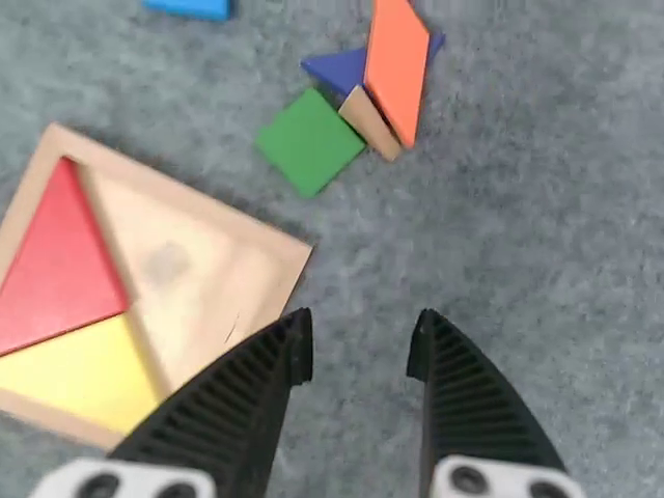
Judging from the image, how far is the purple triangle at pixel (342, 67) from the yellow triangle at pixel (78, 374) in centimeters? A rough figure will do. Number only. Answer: 18
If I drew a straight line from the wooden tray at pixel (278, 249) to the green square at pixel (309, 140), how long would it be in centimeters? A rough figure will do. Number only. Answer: 5
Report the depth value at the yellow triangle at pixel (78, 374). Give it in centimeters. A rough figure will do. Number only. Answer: 21
